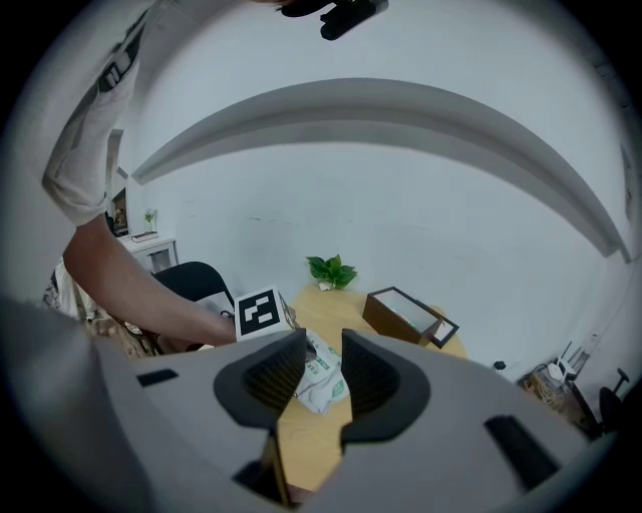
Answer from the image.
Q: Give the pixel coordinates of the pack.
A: 324,379
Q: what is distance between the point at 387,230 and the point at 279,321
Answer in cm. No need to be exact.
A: around 52 cm
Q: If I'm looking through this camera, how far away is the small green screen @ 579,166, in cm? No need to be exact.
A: small green screen not visible
